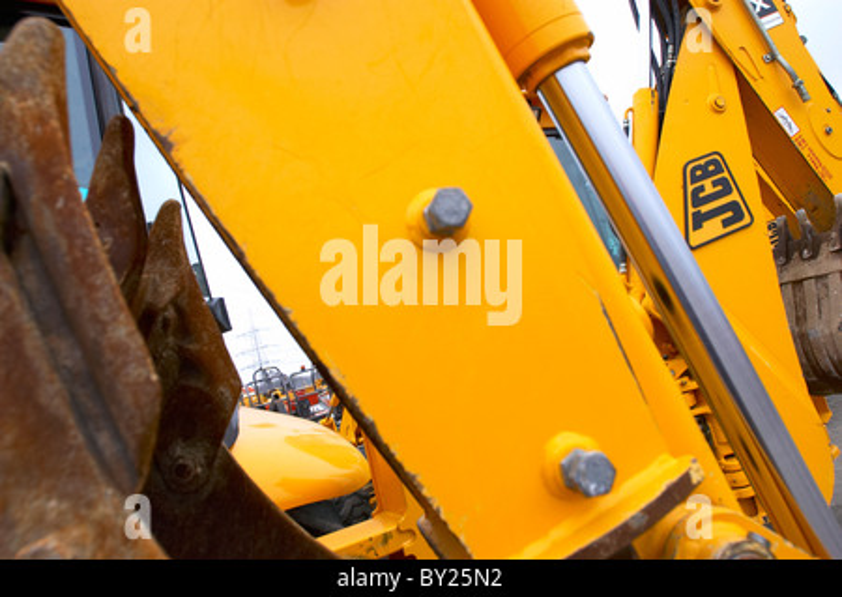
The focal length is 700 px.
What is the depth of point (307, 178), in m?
0.58
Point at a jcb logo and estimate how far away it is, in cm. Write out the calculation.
Location: (711, 201)
Opposite edges: (708, 154), (715, 238)
Size in the image = √((715 − 708)² + (238 − 154)²) = 84 px
Actual size ≈ 18.0 cm
Distance = focal length × actual size ÷ size in the image = 700 × 18.0 ÷ 84 = 150.0 cm
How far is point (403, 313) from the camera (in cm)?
59.4
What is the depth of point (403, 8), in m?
0.61
